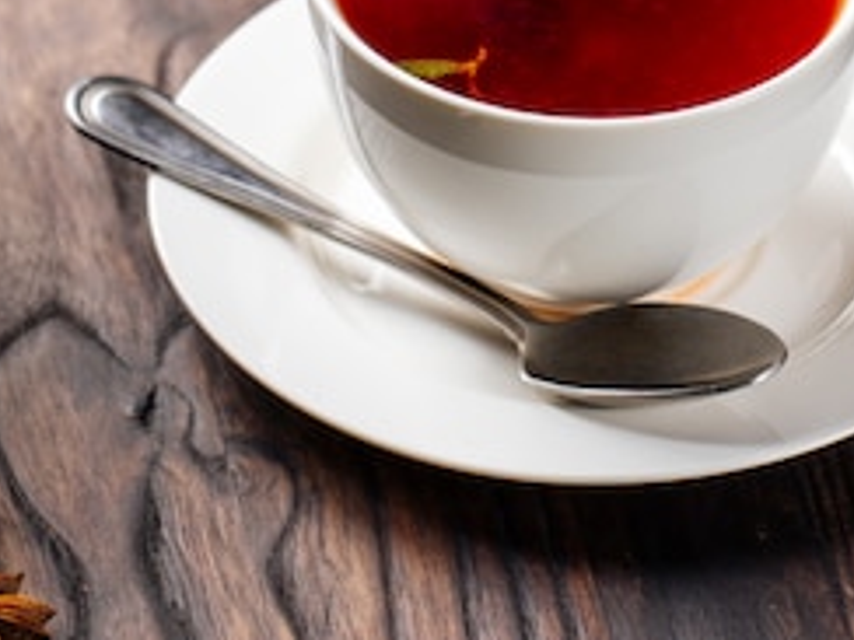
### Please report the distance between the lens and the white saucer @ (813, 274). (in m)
0.758 m

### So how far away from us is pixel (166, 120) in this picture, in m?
0.765 m

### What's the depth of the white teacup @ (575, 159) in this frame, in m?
0.700 m

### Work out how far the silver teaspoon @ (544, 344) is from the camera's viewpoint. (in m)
0.732 m

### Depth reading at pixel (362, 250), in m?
0.750 m

